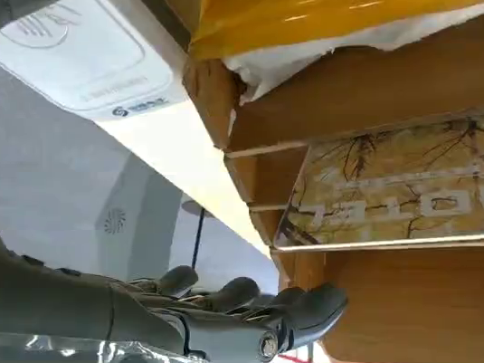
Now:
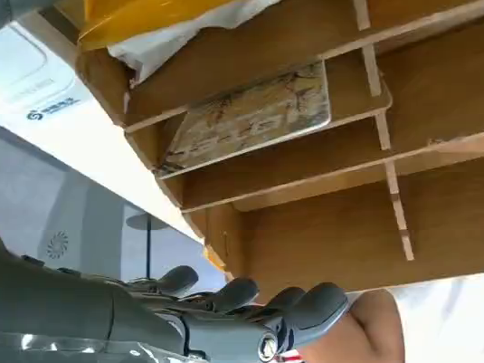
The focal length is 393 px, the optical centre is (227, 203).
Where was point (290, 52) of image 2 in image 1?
[469, 93]
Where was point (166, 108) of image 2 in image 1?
[283, 138]
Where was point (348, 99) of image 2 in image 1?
out of view
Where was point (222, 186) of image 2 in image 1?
hidden
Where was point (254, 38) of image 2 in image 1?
[415, 66]
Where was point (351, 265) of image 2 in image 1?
[459, 341]
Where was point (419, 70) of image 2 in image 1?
out of view
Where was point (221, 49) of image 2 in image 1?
[365, 73]
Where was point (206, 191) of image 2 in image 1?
hidden
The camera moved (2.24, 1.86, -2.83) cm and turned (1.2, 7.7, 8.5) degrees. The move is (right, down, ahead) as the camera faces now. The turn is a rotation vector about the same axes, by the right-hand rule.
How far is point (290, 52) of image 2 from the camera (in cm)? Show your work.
In image 1: (469, 93)
Lens distortion: small
Without the rotation = (469, 93) rotated by (-1.2, -7.7, -8.5) degrees = (384, 80)
Shift in x = 384 - 290 = 94 px
Pixels from centre = 384 - 227 = 157 px
Depth = (focal length · move right - pixels from centre · move ahead) / shift = (393 · 2.24 - 157 · (-2.83)) / 94 = (880.32 - (-444.31)) / 94 = 1324.63 / 94 = 14.1 cm
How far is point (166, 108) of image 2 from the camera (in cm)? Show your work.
In image 1: (283, 138)
Lens distortion: small
Without the rotation = (283, 138) rotated by (-1.2, -7.7, -8.5) degrees = (220, 143)
Shift in x = 220 - 166 = 54 px
Pixels from centre = 220 - 227 = -7 px
Depth = (focal length · move right - pixels from centre · move ahead) / shift = (393 · 2.24 - (-7) · (-2.83)) / 54 = (880.32 - 19.81) / 54 = 860.51 / 54 = 15.9 cm
